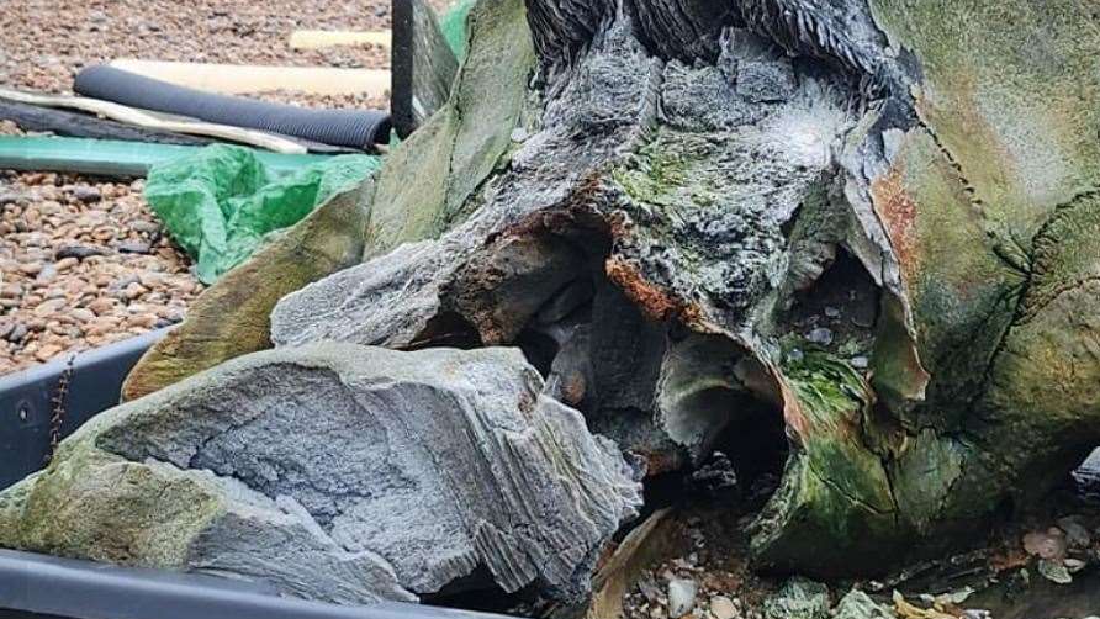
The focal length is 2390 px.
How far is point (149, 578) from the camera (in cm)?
284.3
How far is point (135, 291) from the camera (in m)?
4.460
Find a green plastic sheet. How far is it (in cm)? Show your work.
Position in the image: (241, 199)
Edges: (158, 215), (377, 165)
Apparent span = sqrt((377 - 158)^2 + (215 - 165)^2) = 225 px
True span ≈ 43.5 cm
Depth = focal length * true span / apparent span = 2390 * 43.5 / 225 = 462.1 cm
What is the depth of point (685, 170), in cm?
305.1
